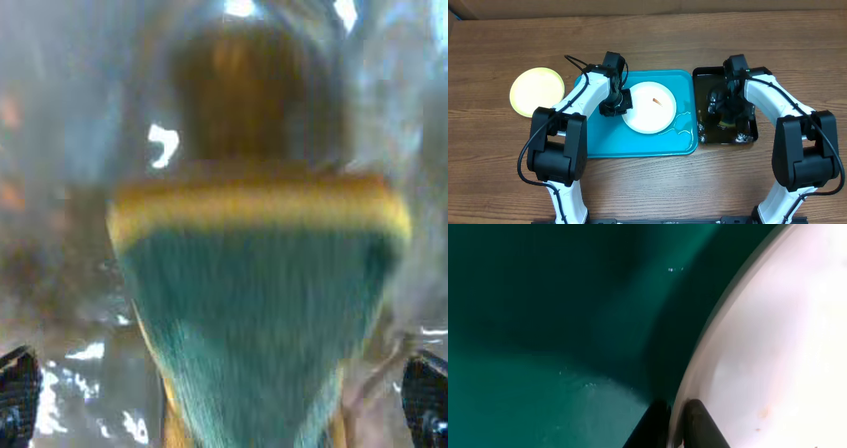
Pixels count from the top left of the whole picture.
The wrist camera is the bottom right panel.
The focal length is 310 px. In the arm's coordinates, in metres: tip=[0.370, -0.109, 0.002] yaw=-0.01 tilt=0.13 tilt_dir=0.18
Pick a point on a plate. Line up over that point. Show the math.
Plate: pixel (845, 325)
Where the gripper would land: (673, 410)
Offset right in the picture ~ 0.055 m
Offset up in the picture ~ 0.025 m
Picture right, in the arm's axes = (cos(yaw), sin(yaw)) = (cos(-0.01), sin(-0.01)) = (1.000, -0.010)
Picture up, in the arm's axes = (-sin(yaw), cos(yaw)) = (0.010, 1.000)
Move = offset right * picture right + offset up * picture up = 0.055 * (1.000, -0.010) + 0.025 * (0.010, 1.000) = (0.055, 0.024) m
Target = tip + move = (0.370, -0.109) + (0.055, 0.024) = (0.425, -0.085) m
Distance to move = sqrt(0.055**2 + 0.024**2) = 0.060 m
Lined up already (within 0.02 m)? 0.060 >= 0.02, so no
